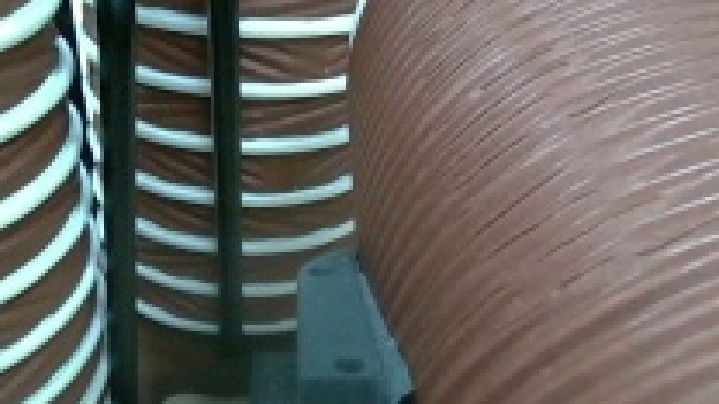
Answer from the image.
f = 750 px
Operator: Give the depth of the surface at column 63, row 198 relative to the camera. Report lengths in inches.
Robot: 5.6 in
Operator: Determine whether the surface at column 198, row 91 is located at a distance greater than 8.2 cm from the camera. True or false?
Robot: true
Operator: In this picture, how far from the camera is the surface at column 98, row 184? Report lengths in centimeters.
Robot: 15.6 cm
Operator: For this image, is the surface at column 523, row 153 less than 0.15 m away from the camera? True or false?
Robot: true
